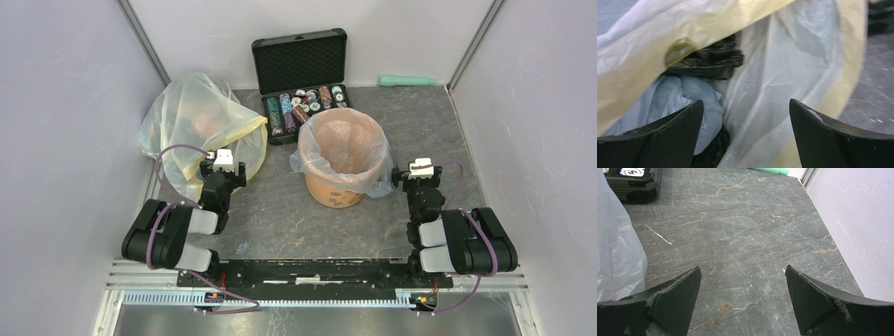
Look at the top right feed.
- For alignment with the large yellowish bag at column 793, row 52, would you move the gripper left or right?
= right
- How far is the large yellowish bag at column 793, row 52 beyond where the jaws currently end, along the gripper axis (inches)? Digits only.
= 3.4
